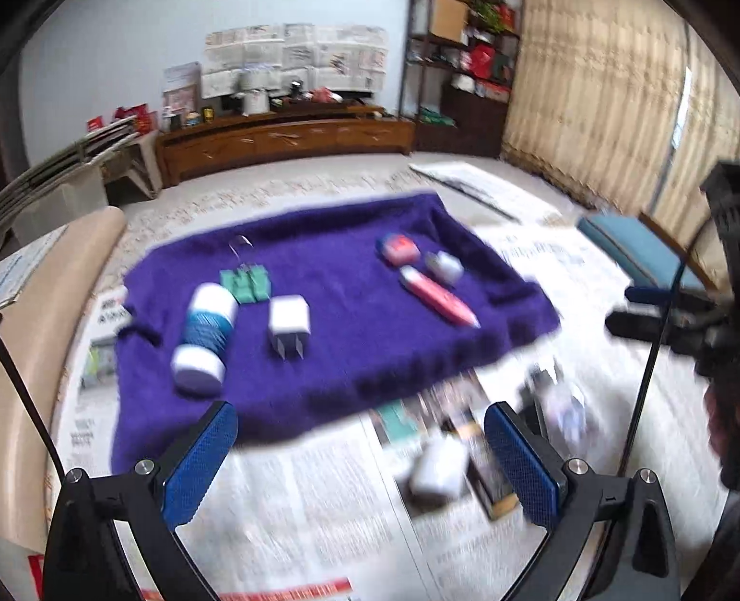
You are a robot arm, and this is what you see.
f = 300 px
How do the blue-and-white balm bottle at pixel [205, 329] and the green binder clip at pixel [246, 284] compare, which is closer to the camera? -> the blue-and-white balm bottle
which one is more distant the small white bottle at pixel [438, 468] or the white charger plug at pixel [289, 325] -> the white charger plug
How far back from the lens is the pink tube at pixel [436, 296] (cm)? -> 24.7cm
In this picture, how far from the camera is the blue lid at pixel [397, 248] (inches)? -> 11.2in
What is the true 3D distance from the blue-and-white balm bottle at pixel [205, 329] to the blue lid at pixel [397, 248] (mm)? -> 189mm
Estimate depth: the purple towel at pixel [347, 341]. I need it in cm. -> 21.9cm
